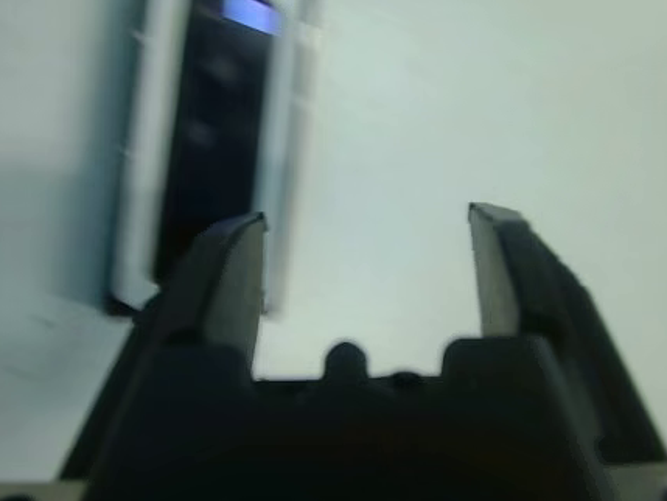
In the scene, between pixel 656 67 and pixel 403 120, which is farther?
pixel 656 67

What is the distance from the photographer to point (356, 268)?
18.8 cm

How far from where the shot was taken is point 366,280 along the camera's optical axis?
19.0 centimetres

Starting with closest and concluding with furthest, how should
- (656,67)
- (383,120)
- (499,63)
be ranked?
(383,120)
(499,63)
(656,67)

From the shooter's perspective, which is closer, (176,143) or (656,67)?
(176,143)

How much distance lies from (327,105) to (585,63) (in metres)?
0.180

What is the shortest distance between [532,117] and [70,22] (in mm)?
209

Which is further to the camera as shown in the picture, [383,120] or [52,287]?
[383,120]

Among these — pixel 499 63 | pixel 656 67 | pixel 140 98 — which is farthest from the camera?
pixel 656 67

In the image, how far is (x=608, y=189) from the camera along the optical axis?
0.281m

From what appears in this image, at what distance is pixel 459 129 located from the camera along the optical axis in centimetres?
21.2

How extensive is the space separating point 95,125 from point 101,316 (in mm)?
56

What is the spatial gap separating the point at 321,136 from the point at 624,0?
24.3 centimetres

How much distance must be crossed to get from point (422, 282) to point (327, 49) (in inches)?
4.15

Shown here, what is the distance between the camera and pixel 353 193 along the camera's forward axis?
7.26 inches

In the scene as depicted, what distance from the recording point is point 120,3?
13.9 cm

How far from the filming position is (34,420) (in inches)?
5.30

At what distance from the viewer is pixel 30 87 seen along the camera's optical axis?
129mm

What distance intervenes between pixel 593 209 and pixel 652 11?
0.150 meters

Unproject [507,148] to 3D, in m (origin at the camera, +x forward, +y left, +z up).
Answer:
(0.230, -0.089, 0.052)

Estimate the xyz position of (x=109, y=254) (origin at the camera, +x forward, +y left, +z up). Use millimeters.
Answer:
(141, 66, -1)

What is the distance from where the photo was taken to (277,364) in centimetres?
17.2

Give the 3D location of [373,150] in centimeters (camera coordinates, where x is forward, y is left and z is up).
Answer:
(18.8, -1.7, 4.1)
